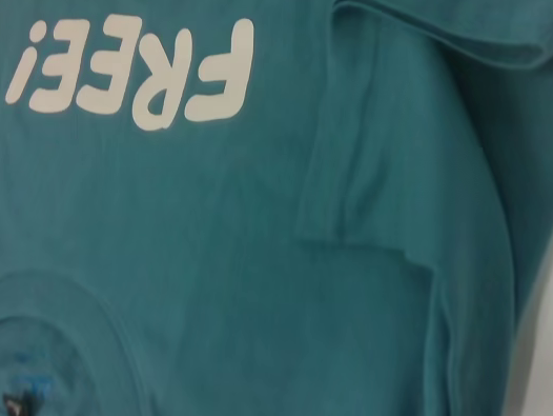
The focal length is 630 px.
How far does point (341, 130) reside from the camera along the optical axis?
0.253 meters

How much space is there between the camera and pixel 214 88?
0.969 feet

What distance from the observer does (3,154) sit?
14.59 inches

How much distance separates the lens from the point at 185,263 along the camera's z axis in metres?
0.282

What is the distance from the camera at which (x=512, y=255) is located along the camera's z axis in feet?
0.694

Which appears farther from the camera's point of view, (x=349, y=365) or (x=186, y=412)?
(x=186, y=412)

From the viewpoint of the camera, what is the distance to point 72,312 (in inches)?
12.31

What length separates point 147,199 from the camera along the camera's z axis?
0.303m

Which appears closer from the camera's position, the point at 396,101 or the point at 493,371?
the point at 493,371

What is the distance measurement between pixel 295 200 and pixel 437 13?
89 mm

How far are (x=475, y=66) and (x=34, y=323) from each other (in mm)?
241

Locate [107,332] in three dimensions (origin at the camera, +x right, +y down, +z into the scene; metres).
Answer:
(-0.078, 0.057, 0.297)

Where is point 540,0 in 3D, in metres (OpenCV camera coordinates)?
(0.091, -0.071, 0.218)

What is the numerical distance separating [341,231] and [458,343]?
0.202 ft

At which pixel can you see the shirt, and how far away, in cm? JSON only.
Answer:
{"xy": [207, 260], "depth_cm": 27.5}

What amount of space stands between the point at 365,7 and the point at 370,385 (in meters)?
0.142

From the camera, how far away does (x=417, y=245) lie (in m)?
0.222

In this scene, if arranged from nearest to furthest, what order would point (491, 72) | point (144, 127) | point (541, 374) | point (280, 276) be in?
point (541, 374) → point (491, 72) → point (280, 276) → point (144, 127)
